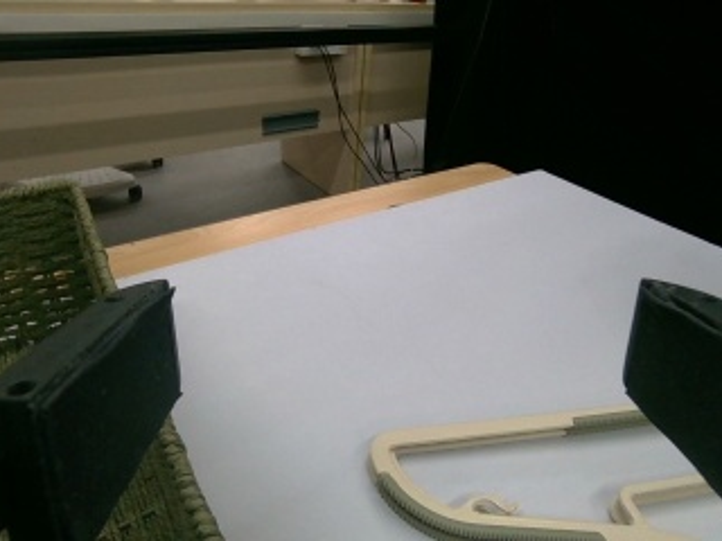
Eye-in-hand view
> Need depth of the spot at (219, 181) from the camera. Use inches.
~82.2 inches
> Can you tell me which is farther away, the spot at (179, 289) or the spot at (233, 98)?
the spot at (233, 98)
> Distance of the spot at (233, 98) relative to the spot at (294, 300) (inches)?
~48.8 inches
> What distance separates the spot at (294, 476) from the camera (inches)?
~11.4 inches
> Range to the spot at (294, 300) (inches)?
~17.0 inches
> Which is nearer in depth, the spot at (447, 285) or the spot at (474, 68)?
the spot at (447, 285)
